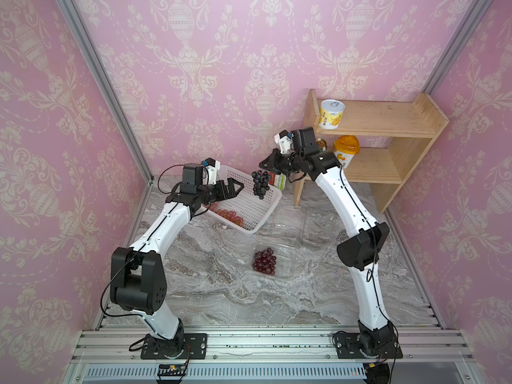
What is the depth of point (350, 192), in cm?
59.8
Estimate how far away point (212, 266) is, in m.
0.932
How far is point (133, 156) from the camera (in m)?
1.124
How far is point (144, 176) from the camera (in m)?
1.226
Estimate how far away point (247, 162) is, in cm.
119.2
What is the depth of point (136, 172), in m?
1.152
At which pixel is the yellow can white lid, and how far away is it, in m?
(331, 111), 0.728 m
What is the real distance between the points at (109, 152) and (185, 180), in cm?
46.7
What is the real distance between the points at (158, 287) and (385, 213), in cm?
104.0
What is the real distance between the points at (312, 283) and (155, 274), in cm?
62.0
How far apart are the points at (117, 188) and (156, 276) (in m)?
0.682
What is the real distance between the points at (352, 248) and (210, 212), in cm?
56.6
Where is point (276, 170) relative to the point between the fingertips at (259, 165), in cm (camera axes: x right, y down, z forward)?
4.9, 2.8, -8.3
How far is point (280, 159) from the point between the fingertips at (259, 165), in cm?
11.1
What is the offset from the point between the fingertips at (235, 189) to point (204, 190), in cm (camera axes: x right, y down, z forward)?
-8.5, 0.9, -12.7
